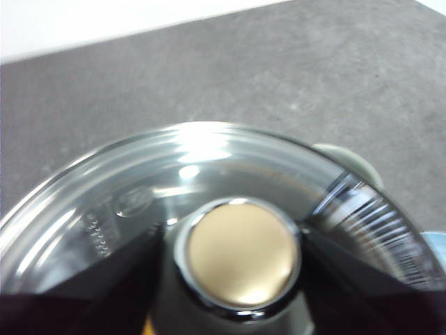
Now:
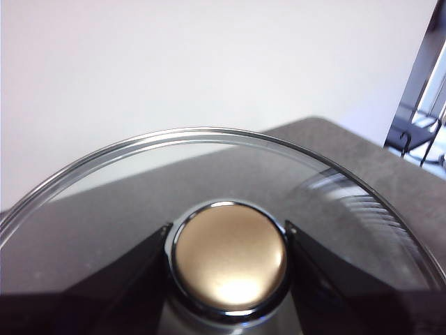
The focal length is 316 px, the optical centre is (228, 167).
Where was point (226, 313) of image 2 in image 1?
moved
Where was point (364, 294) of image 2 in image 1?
on the gripper
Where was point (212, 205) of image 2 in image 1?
moved
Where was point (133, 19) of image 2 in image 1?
out of view
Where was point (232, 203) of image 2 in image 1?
moved
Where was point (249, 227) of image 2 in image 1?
moved
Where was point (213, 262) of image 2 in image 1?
moved
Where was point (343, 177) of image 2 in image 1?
moved
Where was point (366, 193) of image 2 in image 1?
moved
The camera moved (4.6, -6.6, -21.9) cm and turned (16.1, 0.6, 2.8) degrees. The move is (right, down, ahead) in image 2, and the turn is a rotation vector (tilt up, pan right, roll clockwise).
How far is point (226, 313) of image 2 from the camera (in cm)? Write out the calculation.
Same point in image 1: it moved, so can't triangulate
Depth ≈ 8.5 cm
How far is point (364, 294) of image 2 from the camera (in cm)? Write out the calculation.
Same point in image 1: it moves with the camera, so can't triangulate
Depth ≈ 7.6 cm
